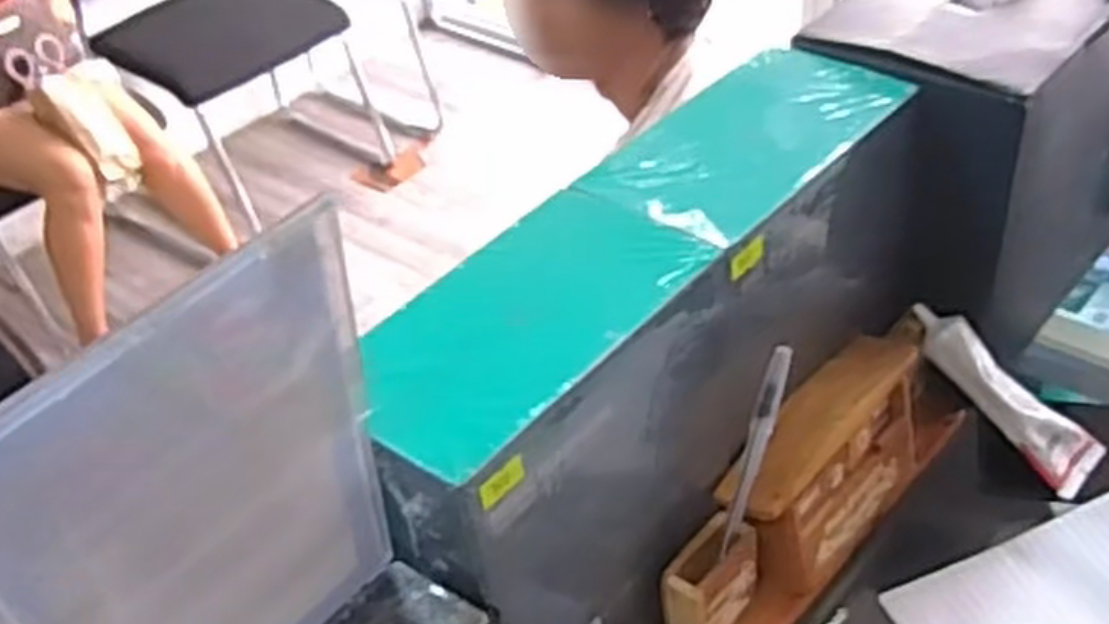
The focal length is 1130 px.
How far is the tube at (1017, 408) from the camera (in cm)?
62.7
